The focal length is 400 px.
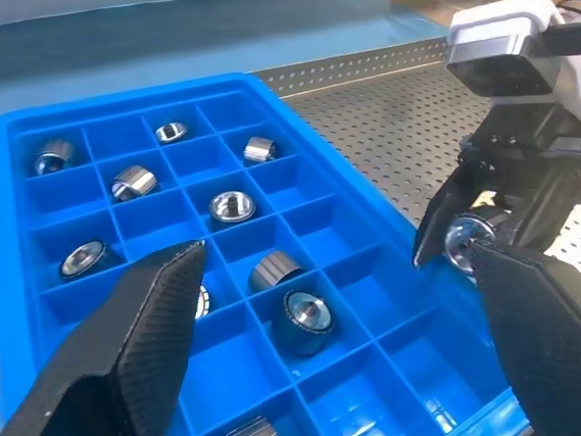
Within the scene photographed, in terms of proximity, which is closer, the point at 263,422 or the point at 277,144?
the point at 263,422

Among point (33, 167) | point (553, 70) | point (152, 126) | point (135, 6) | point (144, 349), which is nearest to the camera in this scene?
point (144, 349)

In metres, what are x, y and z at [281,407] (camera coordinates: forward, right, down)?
(0.208, -0.005, 0.099)

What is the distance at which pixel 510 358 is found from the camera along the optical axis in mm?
84

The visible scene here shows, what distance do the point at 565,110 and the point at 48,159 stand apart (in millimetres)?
359

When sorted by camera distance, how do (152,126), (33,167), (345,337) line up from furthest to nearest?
(152,126), (33,167), (345,337)

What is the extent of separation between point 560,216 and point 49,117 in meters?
0.37

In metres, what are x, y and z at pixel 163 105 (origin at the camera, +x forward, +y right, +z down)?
(0.374, -0.118, -0.105)

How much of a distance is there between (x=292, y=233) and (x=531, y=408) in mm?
209

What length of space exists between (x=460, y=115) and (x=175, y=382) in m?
0.50

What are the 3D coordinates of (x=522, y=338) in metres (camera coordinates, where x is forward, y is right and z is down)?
(0.080, 0.047, 0.025)

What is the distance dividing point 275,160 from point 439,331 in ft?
0.59

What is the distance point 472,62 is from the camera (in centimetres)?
18.1

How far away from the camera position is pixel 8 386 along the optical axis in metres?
0.17

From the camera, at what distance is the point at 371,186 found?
0.29 m

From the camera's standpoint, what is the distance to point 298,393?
0.651ft

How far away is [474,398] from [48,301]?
0.26 m

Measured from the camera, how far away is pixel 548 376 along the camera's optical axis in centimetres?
7.2

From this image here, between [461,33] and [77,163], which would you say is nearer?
[461,33]

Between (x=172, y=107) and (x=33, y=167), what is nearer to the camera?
(x=33, y=167)

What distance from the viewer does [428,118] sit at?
487mm

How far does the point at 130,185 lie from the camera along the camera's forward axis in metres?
0.30

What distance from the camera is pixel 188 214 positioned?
0.30 m
